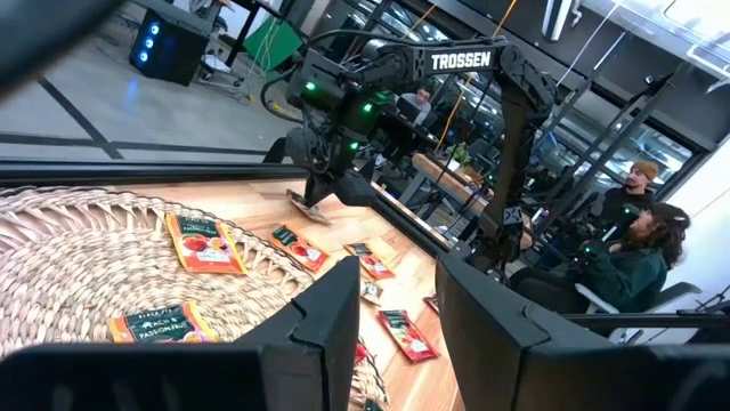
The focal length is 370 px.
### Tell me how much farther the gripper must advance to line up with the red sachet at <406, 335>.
I'd say 27.7 cm.

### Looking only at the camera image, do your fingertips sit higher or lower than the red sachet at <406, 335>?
In the camera image, the fingertips appear higher than the red sachet at <406, 335>.

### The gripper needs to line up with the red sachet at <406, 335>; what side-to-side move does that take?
Probably 3.7 cm right.

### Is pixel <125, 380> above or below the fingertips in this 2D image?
Pixel <125, 380> appears below the fingertips in the 2D image.

